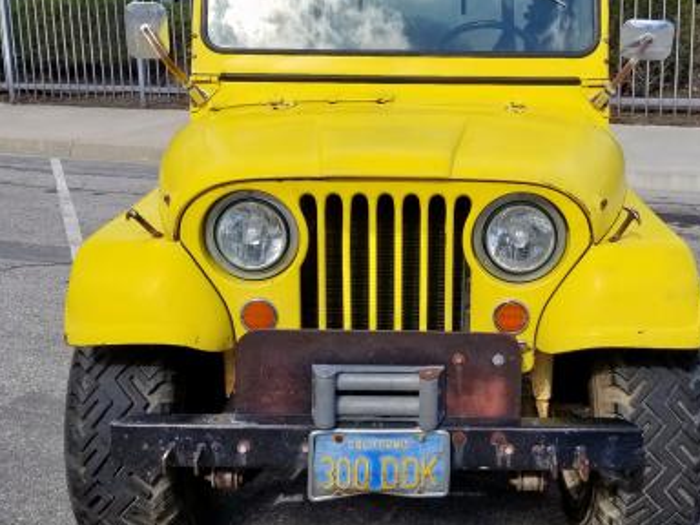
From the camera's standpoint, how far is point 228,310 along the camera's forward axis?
3.03 metres

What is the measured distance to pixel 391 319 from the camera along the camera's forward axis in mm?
3012

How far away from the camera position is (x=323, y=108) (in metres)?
3.74

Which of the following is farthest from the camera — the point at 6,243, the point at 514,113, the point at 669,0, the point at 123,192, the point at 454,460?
the point at 669,0

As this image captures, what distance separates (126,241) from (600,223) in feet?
4.43

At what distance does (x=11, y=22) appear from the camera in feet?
51.4

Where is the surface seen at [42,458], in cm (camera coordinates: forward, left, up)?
(422, 118, -75)

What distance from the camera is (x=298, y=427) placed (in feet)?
9.16

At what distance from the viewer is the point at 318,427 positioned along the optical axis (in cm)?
278

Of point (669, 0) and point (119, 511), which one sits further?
point (669, 0)

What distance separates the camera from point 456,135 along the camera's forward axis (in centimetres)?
313

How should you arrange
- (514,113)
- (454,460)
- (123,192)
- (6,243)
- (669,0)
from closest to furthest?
(454,460), (514,113), (6,243), (123,192), (669,0)

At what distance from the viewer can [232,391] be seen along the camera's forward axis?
10.7 feet

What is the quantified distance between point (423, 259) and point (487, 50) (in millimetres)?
1411

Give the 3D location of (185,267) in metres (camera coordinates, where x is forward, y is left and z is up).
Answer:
(2.99, 0.46, -0.01)

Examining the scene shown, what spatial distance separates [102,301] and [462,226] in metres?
1.01

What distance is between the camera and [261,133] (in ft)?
10.5

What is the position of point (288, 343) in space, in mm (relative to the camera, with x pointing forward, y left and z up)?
(2827, 160, -213)

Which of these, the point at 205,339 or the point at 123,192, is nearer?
the point at 205,339

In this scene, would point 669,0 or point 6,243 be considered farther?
point 669,0

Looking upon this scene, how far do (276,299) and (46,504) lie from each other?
4.68ft

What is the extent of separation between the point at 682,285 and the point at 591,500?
0.80m

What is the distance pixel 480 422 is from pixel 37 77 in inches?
576
